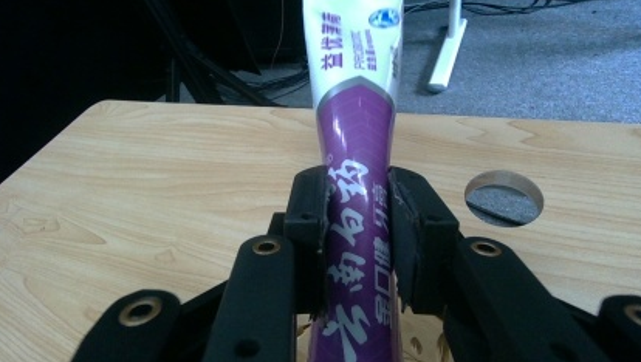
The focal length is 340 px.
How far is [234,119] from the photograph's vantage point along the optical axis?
1.259 feet

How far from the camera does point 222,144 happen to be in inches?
14.13

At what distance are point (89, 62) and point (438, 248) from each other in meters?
1.240

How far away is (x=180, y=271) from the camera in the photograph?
265mm

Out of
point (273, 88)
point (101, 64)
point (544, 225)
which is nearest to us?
point (544, 225)

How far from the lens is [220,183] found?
0.320 m

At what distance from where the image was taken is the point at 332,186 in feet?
0.311

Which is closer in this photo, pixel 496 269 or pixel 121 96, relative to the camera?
pixel 496 269

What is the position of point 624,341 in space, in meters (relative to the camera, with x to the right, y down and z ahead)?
(0.048, 0.025, 0.053)

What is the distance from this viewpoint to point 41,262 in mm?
312

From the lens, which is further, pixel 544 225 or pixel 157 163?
pixel 157 163

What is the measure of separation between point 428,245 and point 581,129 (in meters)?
0.262

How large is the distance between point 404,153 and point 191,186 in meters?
0.204

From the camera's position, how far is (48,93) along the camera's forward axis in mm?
905

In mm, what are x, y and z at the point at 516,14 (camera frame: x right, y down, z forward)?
(856, -728, 1450)

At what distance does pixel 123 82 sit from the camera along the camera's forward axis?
3.785ft

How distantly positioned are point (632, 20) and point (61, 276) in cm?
180.9

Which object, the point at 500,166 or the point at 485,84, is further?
the point at 485,84

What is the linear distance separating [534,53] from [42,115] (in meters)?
1.621

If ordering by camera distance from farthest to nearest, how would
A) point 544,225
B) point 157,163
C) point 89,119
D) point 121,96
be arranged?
point 121,96
point 89,119
point 157,163
point 544,225

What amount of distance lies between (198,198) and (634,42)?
5.110 ft

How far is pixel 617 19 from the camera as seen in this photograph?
126.3 centimetres

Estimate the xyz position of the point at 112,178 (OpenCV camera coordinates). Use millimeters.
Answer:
(-228, -3, 368)
